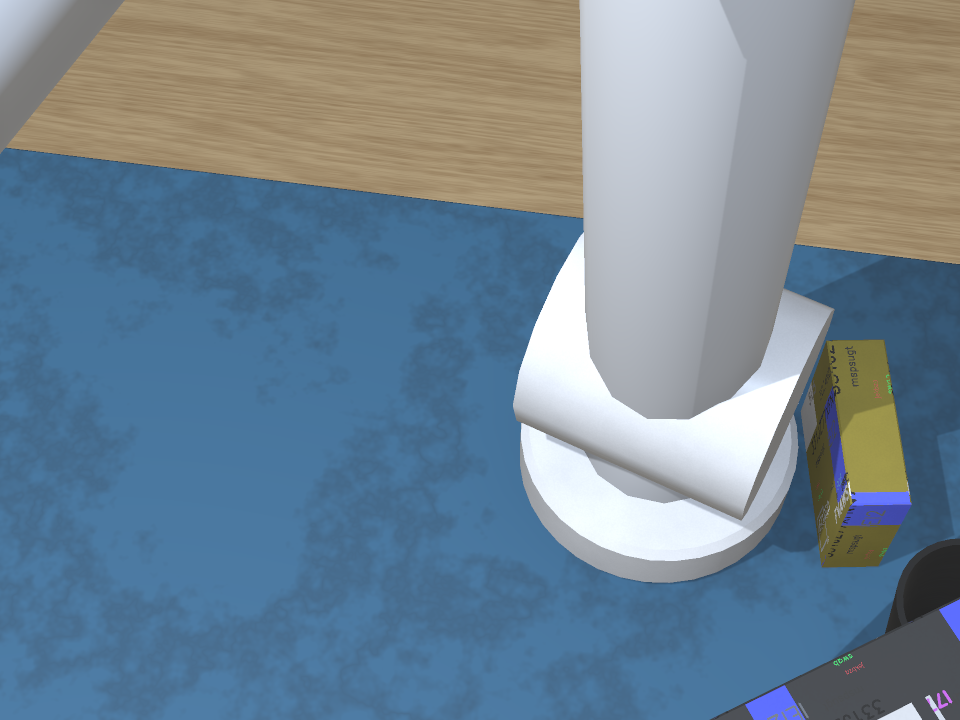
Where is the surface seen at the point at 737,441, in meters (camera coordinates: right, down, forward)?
(0.110, 0.035, 0.703)

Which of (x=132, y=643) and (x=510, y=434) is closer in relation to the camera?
(x=132, y=643)

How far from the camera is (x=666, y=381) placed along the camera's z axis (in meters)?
0.670

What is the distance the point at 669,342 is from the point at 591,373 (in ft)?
0.293

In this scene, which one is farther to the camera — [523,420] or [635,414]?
[523,420]

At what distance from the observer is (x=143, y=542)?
32.27 inches

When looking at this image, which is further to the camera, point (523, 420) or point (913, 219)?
point (913, 219)

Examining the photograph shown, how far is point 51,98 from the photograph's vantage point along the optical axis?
2075 mm

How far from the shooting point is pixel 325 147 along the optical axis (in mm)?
2037

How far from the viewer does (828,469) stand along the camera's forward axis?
794mm

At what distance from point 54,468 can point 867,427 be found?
406 mm

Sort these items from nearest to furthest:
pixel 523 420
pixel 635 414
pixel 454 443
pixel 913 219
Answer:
pixel 635 414
pixel 523 420
pixel 454 443
pixel 913 219

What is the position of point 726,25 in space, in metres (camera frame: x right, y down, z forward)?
(0.065, -0.088, 0.431)

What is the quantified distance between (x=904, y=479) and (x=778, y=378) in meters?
0.102

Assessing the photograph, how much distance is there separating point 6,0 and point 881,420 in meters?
0.640

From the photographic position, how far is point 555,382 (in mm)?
725

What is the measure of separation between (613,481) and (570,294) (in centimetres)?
11.7

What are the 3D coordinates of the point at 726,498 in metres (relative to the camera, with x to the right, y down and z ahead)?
(0.108, 0.061, 0.722)

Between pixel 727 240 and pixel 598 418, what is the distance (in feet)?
0.625

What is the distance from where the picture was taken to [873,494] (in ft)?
2.467

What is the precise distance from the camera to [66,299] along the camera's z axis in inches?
35.07

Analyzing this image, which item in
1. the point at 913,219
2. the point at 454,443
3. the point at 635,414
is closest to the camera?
the point at 635,414

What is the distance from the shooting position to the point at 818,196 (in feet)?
6.568
